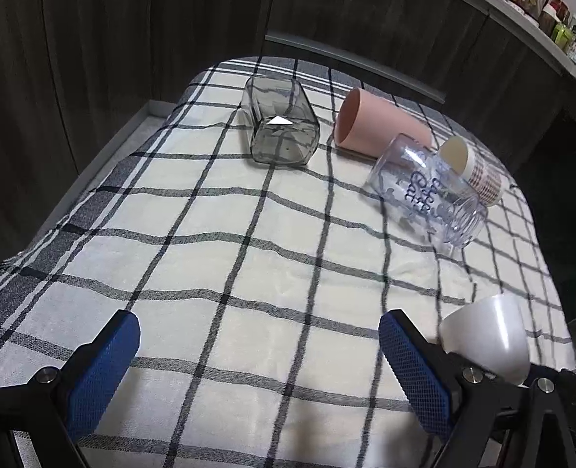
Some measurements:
* **closest to lens, the surface at (123, 258) or the surface at (410, 269):** The surface at (123, 258)
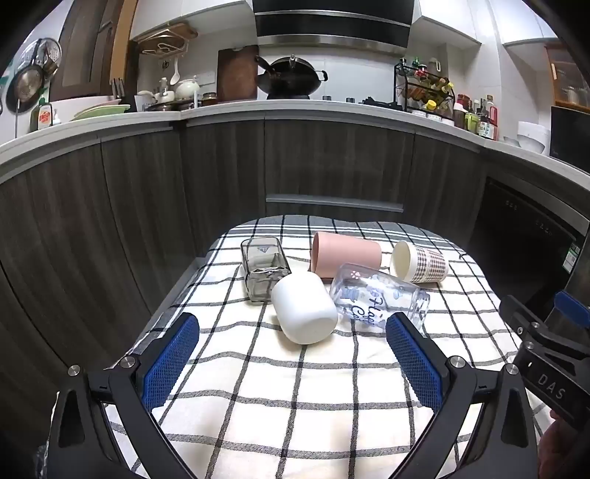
* **closest to lens, the surface at (474, 247) or the surface at (114, 277):** The surface at (114, 277)
